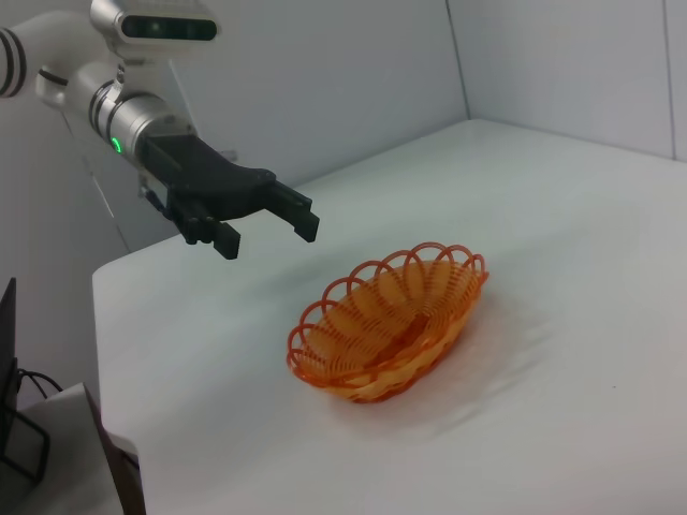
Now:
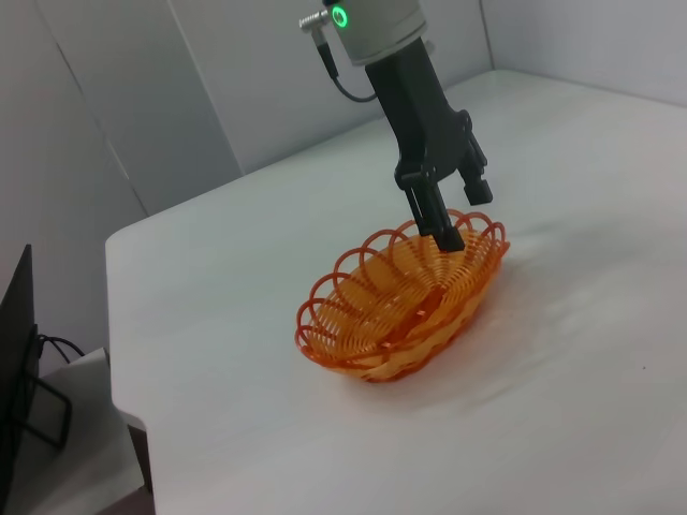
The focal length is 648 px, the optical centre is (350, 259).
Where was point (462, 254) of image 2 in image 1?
[444, 284]
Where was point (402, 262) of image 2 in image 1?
[387, 291]
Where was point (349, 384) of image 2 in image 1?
[337, 405]
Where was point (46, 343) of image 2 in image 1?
[25, 378]
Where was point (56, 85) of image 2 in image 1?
[46, 123]
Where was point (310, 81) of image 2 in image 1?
[297, 124]
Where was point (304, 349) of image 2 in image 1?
[295, 369]
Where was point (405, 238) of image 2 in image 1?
[390, 269]
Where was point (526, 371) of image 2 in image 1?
[505, 391]
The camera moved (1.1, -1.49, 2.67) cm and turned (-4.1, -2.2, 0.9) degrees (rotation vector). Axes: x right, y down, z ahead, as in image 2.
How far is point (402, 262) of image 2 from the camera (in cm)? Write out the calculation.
In image 1: (387, 291)
Lens distortion: small
Corrected for the turn = (387, 291) rotated by (4.1, 2.2, -0.9) degrees = (412, 244)
Parallax in y = 244 - 262 = -18 px
Pixels from centre = 244 - 259 = -15 px
Depth = (focal length * move down - pixels from centre * move ahead) / parallax = (648 * (-1.49) - (-15) * 2.67) / (-18) = (-965.52 - (-40.05)) / (-18) = -925.47 / (-18) = 51.4 cm
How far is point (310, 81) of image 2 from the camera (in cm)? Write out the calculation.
In image 1: (297, 124)
Lens distortion: small
Corrected for the turn = (297, 124) rotated by (4.1, 2.2, -0.9) degrees = (319, 76)
Parallax in x = 319 - 310 = 9 px, too small to triangulate
Estimated depth ~ 89.2 cm
